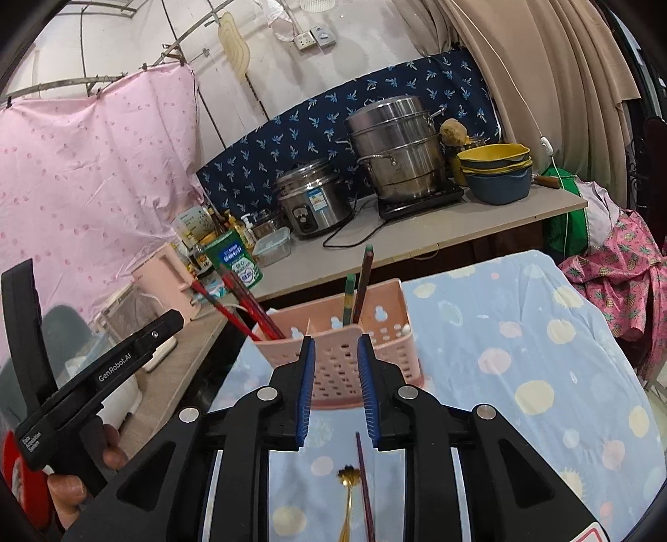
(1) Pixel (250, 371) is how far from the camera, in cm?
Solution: 46.5 centimetres
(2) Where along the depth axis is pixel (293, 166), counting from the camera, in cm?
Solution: 108.3 centimetres
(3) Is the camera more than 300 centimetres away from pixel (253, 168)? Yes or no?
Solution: no
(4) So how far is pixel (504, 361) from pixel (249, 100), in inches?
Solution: 55.2 inches
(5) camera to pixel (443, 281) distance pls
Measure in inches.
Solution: 19.1 inches
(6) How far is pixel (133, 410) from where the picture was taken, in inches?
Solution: 15.9 inches
